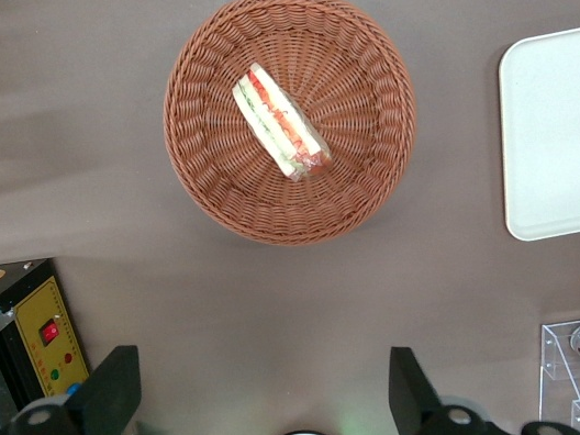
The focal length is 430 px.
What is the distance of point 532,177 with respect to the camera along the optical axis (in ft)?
1.844

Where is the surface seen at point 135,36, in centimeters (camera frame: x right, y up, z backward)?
(-18.7, 21.9, -51.8)

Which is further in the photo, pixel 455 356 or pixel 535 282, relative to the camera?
pixel 455 356

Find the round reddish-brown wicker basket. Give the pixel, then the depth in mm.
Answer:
(209, 178), 541 mm

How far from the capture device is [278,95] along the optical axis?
465 millimetres

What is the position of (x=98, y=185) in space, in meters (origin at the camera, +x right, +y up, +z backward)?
(-0.258, 0.044, -0.577)

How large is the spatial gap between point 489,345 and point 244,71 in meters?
0.536

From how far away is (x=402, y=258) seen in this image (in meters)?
0.603

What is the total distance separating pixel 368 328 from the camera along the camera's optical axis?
640 millimetres

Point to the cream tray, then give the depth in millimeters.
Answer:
(577, 129), 541 millimeters

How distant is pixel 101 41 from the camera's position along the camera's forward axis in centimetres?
52.1

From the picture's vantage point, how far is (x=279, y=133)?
1.469ft

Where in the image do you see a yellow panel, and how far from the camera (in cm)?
[49,337], 57.5 cm

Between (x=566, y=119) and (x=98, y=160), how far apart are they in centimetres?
61.2

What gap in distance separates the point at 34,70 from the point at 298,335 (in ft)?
1.646

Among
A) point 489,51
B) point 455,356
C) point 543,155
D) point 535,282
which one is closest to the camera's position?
point 489,51

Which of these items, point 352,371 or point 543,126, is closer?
point 543,126

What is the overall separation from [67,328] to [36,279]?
0.095 m

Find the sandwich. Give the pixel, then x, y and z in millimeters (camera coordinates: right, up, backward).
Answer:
(280, 123), at (-10, 99, -451)

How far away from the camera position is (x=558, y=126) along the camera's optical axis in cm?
54.1

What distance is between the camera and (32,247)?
23.90 inches
